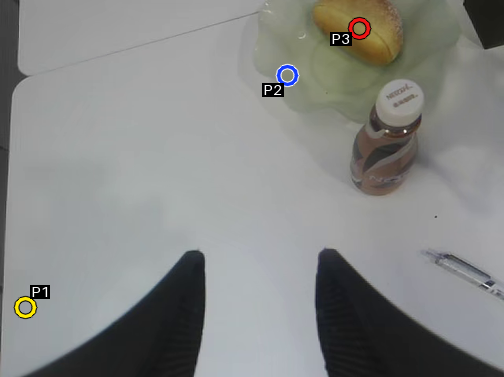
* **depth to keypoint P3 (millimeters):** 433
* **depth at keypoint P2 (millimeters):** 469
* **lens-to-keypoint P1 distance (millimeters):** 456
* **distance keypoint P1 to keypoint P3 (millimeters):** 499
